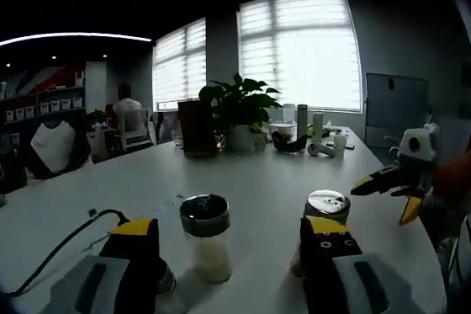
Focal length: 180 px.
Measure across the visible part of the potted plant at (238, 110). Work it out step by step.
Physical size ~ 33.4 cm
Endpoints: (203, 88), (261, 125)
Apparent size = sqrt((261 - 203)**2 + (125 - 88)**2) = 69 px
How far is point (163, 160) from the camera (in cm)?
74.9
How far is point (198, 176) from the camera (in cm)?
56.9
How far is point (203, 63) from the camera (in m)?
2.926
